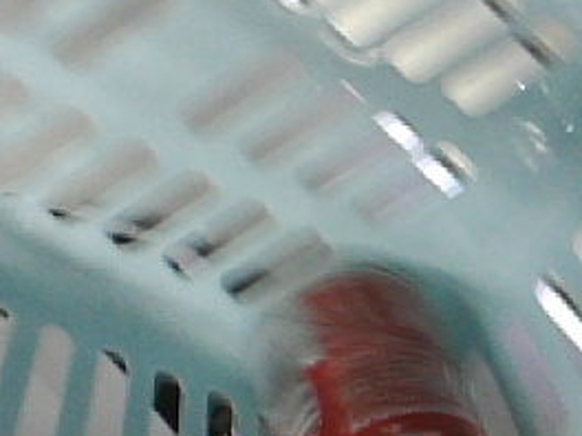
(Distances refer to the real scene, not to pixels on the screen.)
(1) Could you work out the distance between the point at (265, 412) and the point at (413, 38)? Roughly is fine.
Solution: roughly 12 cm
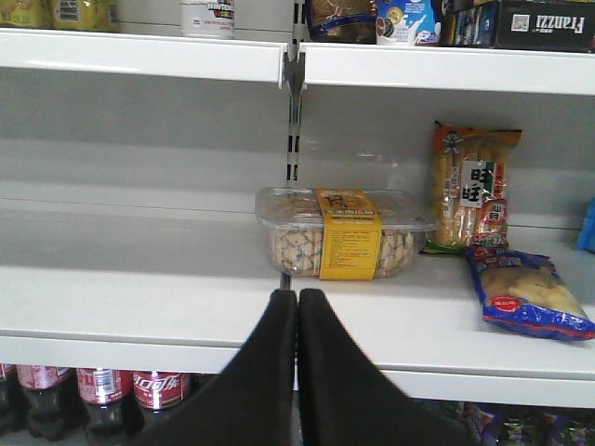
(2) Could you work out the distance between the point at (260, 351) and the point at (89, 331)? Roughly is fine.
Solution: roughly 47 cm
